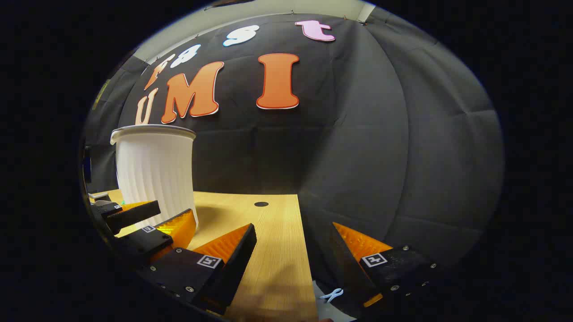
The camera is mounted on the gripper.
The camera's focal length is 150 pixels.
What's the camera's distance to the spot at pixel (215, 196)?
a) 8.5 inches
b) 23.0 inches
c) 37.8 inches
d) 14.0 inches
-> b
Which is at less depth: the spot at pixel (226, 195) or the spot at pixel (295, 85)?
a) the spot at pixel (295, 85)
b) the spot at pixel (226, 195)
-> a
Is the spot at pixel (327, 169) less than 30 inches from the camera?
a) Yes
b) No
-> a
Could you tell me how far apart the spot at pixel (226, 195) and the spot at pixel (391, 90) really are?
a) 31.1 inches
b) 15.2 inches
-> a
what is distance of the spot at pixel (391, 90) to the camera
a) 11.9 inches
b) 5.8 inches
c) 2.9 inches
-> a
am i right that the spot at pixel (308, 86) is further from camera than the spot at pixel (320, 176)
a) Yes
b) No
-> b
